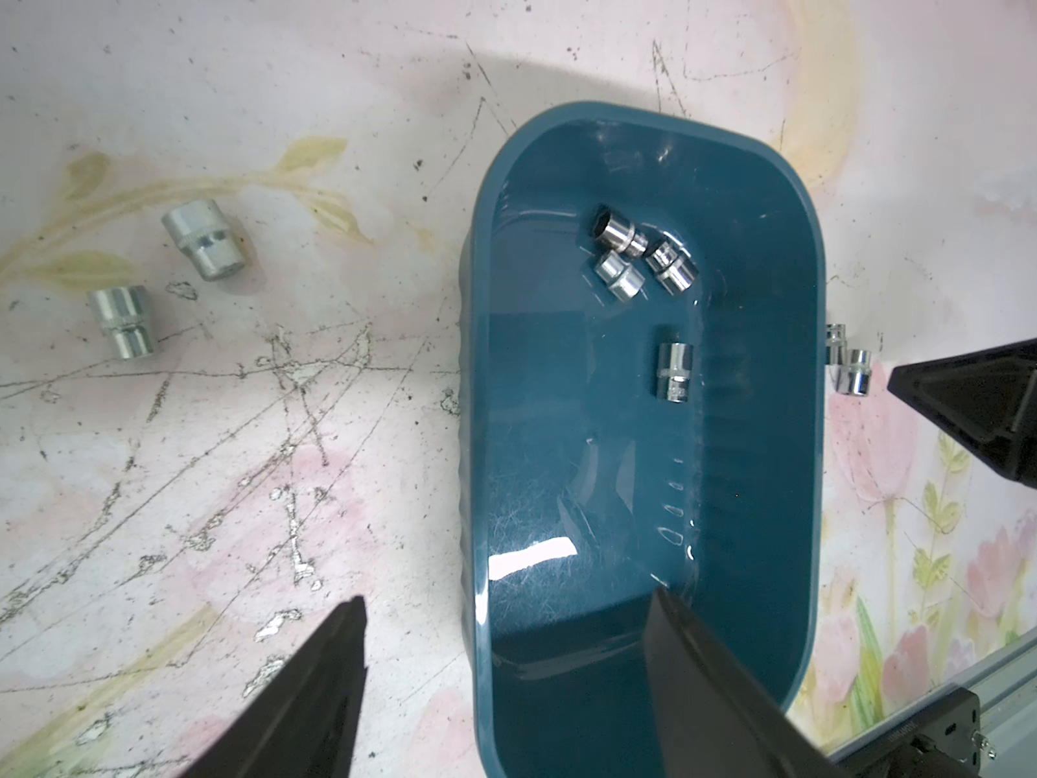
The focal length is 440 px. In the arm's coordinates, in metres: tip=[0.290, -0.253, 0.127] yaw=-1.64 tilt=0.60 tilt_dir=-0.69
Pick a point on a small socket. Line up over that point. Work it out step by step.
Small socket: pixel (196, 225)
Going straight down, the gripper lands at: (418, 499)
Error right in the image ≈ -0.079 m
Error up in the image ≈ 0.101 m
Image right, in the arm's axes = (cos(yaw), sin(yaw)) = (cos(-1.64), sin(-1.64)) = (-0.069, -0.998)
Image up, in the arm's axes = (-sin(yaw), cos(yaw)) = (0.998, -0.069)
Move = error right · image right + error up · image up = -0.079 · (-0.069, -0.998) + 0.101 · (0.998, -0.069) = (0.106, 0.072) m
New position = tip + move = (0.290, -0.253) + (0.106, 0.072) = (0.396, -0.181) m
Distance to move = √(0.106² + 0.072²) = 0.128 m
Lined up already (within 0.02 m)? 0.128 ≥ 0.02, so no
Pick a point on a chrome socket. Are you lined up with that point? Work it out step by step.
Chrome socket: pixel (118, 303)
Going straight down, the gripper lands at: (418, 499)
Error right in the image ≈ -0.102 m
Error up in the image ≈ 0.075 m
Image right, in the arm's axes = (cos(yaw), sin(yaw)) = (cos(-1.64), sin(-1.64)) = (-0.069, -0.998)
Image up, in the arm's axes = (-sin(yaw), cos(yaw)) = (0.998, -0.069)
Move = error right · image right + error up · image up = -0.102 · (-0.069, -0.998) + 0.075 · (0.998, -0.069) = (0.082, 0.097) m
New position = tip + move = (0.290, -0.253) + (0.082, 0.097) = (0.372, -0.156) m
Distance to move = √(0.082² + 0.097²) = 0.127 m
Lined up (within 0.02 m)? 0.127 ≥ 0.02, so no
